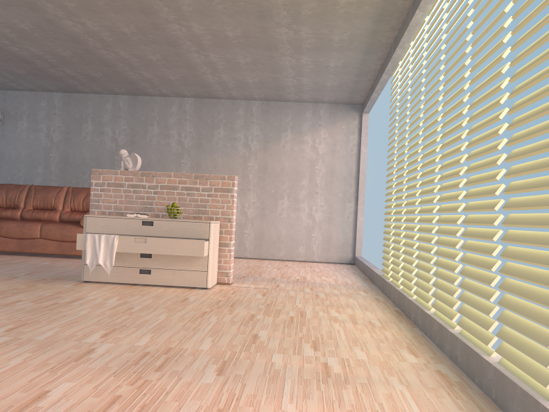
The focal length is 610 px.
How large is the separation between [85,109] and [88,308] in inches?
247

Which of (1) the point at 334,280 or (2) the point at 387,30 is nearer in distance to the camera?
(2) the point at 387,30

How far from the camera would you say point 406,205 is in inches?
194

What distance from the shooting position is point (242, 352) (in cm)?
304

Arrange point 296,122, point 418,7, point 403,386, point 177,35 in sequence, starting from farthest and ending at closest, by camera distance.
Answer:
1. point 296,122
2. point 177,35
3. point 418,7
4. point 403,386

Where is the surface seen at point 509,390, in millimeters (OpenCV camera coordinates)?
(854, 670, 2227)

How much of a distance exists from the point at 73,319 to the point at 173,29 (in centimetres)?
339

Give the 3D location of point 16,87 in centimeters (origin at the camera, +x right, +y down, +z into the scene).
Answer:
(-400, -183, 955)

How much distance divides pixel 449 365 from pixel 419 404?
74 cm

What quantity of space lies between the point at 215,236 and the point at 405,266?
1760mm

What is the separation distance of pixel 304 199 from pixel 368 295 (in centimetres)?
399

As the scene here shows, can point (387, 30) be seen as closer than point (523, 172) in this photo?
No

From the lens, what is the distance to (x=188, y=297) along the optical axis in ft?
16.2

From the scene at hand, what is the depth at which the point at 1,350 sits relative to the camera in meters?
2.83

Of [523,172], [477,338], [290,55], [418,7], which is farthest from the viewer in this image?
[290,55]

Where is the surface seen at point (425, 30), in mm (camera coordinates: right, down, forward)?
(1110, -1293, 4543)

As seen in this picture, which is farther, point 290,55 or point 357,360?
point 290,55

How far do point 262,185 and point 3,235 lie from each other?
3756mm

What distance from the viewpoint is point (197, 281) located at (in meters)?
5.47

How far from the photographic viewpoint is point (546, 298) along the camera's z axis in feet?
6.62

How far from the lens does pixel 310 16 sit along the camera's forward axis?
5.49 m

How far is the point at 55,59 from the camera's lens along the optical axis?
24.8 feet

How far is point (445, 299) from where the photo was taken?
3445mm
